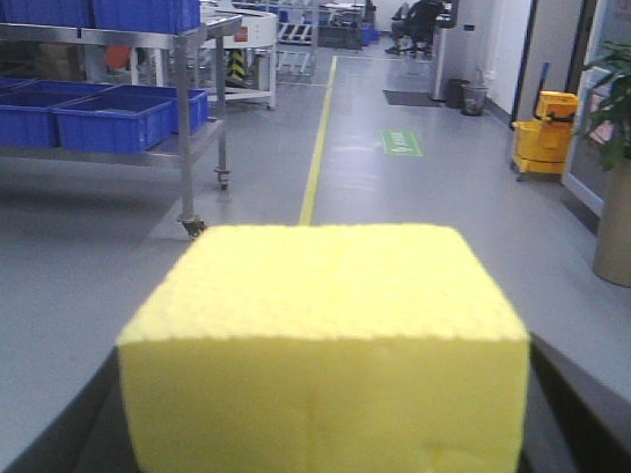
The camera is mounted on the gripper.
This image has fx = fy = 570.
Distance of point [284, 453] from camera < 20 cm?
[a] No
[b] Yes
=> [b] Yes
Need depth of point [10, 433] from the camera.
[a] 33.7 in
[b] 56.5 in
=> [b] 56.5 in
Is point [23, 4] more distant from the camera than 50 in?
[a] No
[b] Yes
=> [b] Yes
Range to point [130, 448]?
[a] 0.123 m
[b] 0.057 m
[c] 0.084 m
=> [c] 0.084 m
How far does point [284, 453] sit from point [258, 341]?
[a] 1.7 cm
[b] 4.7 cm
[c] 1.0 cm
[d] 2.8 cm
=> [d] 2.8 cm
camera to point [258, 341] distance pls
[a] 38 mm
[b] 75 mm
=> [b] 75 mm
